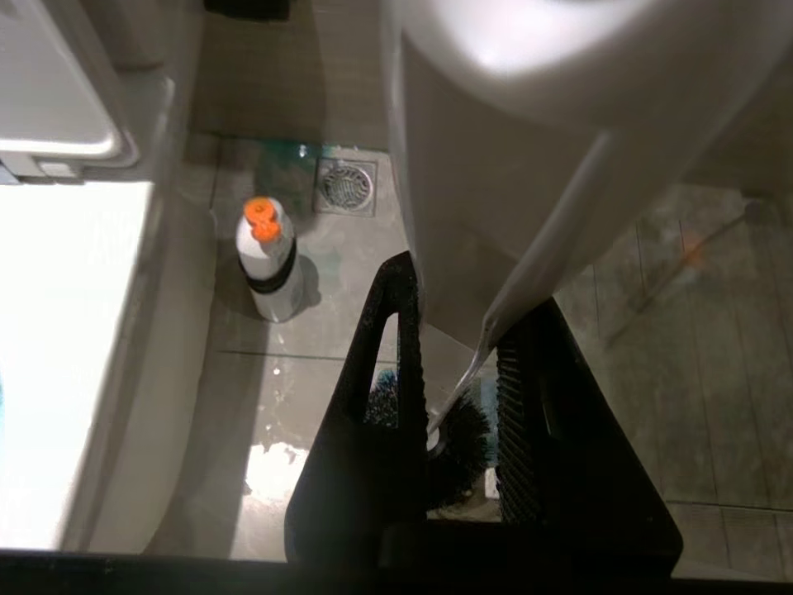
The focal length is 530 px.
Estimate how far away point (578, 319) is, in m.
0.833
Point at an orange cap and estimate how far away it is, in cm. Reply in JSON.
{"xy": [259, 211], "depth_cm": 55.5}
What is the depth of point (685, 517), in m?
0.753
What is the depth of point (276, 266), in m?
0.613
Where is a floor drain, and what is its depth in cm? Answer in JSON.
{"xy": [344, 176], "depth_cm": 87.9}
